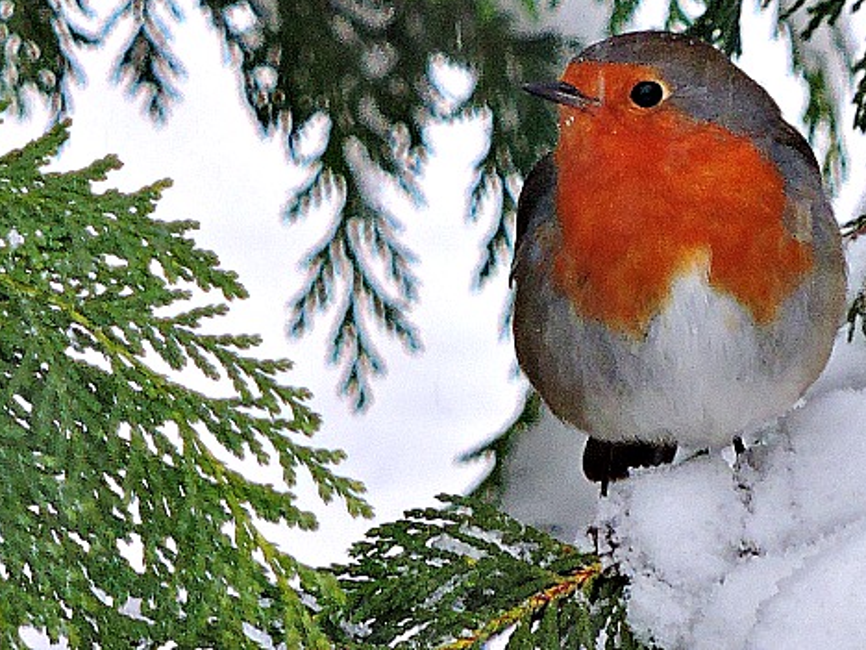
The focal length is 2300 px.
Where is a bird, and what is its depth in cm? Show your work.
Location: (670, 254)
Edges: (670, 36), (670, 458)
Size in the image = 458 − 36 = 422 px
Physical size ≈ 8.7 cm
Distance = focal length × physical size / size in the image = 2300 × 8.7 / 422 = 47.4 cm
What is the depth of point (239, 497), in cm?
37.6
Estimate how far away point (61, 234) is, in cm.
38.1
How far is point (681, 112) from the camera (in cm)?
48.1
